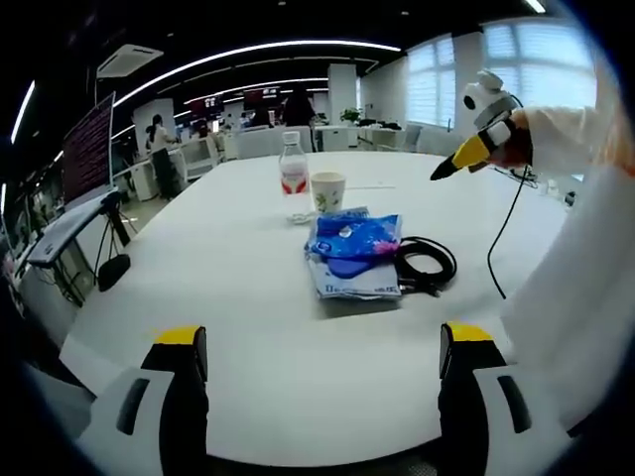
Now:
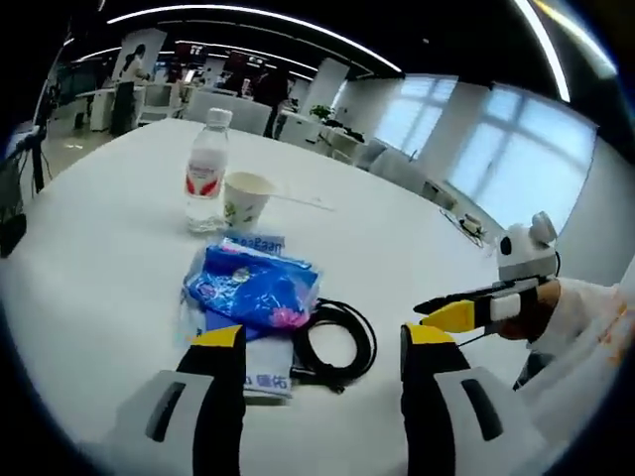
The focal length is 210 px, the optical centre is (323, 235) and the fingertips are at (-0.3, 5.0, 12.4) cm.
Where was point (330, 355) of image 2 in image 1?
[424, 268]
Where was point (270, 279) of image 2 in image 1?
[366, 228]
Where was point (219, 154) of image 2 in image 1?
[303, 160]
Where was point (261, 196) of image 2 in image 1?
[341, 182]
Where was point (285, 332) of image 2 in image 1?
[387, 260]
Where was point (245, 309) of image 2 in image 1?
[355, 250]
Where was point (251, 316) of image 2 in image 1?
[360, 253]
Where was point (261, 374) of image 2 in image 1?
[377, 288]
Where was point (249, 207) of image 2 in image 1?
[334, 193]
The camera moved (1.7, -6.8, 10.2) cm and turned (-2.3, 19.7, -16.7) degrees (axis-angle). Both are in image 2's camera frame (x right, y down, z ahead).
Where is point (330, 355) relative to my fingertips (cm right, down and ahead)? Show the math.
Same point in image 1: (424, 268)
Lens distortion: too large to triangulate
Depth ≈ 21.0 cm
Right of the camera ≈ 0.8 cm
Down from the camera ≈ 13.6 cm
Offset = (right, down, depth) - fingertips = (0.8, 13.6, 21.0) - (-0.3, 5.0, 12.4) = (1.1, 8.6, 8.6) cm
Between the fingers? no
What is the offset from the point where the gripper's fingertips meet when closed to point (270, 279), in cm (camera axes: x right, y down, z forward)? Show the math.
Same point in image 1: (366, 228)
Lens distortion: small
With the camera's turn undone = (366, 228) rotated by (2.3, -19.7, 16.7) degrees = (295, 222)
Disparity in y = 222 - 279 = -57 px
Pixels from centre = 222 - 235 = -13 px
Depth = (focal length · move down - pixels from centre · move ahead) / disparity = (210 · (-6.8) - (-13) · 10.2) / (-57) = (-1428 - (-132.6)) / (-57) = -1295.4 / (-57) = 22.7 cm
Right of the camera ≈ -6.0 cm
Down from the camera ≈ 4.9 cm
Offset = (right, down, depth) - fingertips = (-6.0, 4.9, 22.7) - (-0.3, 5.0, 12.4) = (-5.7, -0.1, 10.3) cm
Between the fingers? no
